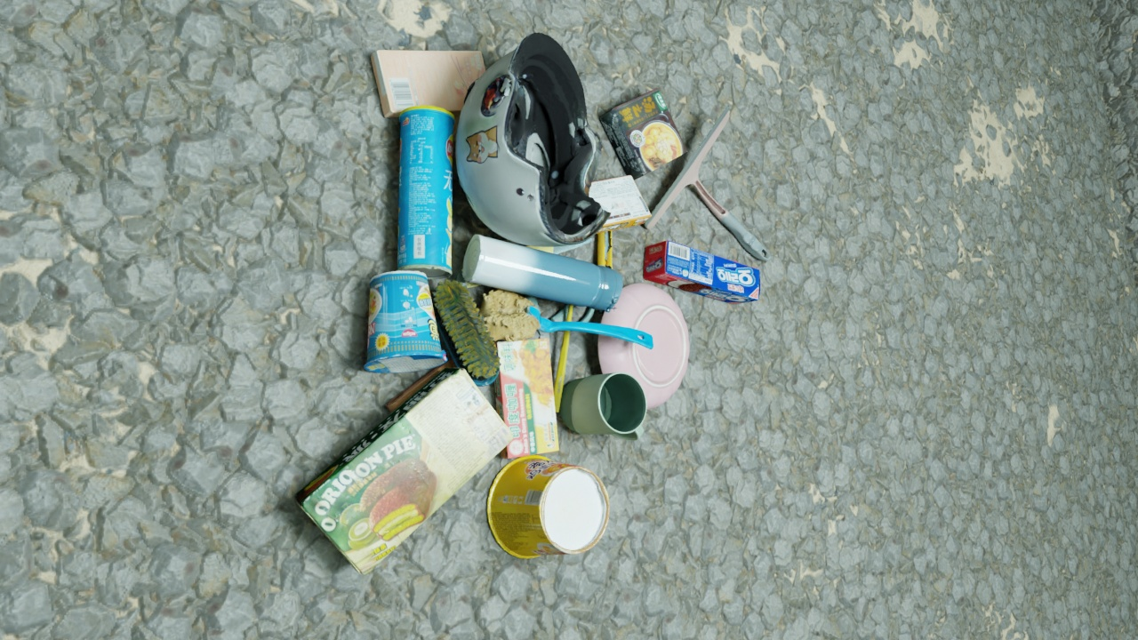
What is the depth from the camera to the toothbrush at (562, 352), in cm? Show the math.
Edge pixels: (569, 305), (555, 411)
Actual size across the line of sight: about 15.1 cm
Size in the image = sqrt((569 - 555)^2 + (411 - 305)^2) = 107 px
Focal length: about 820 px
Distance = focal length * actual size / size in the image = 820 * 15.1 / 107 = 115.7 cm
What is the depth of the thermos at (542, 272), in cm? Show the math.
Edge pixels: (464, 255), (622, 290)
Actual size across the line of sight: about 21.7 cm
Size in the image = sqrt((622 - 464)^2 + (290 - 255)^2) = 162 px
Distance = focal length * actual size / size in the image = 820 * 21.7 / 162 = 109.8 cm
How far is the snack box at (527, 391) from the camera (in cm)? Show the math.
Edge pixels: (520, 340), (532, 454)
Actual size across the line of sight: about 15.5 cm
Size in the image = sqrt((532 - 520)^2 + (454 - 340)^2) = 115 px
Distance = focal length * actual size / size in the image = 820 * 15.5 / 115 = 110.5 cm
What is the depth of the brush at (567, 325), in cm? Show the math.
Edge pixels: (499, 293), (653, 338)
Actual size across the line of sight: about 21.6 cm
Size in the image = sqrt((653 - 499)^2 + (338 - 293)^2) = 160 px
Distance = focal length * actual size / size in the image = 820 * 21.6 / 160 = 110.7 cm
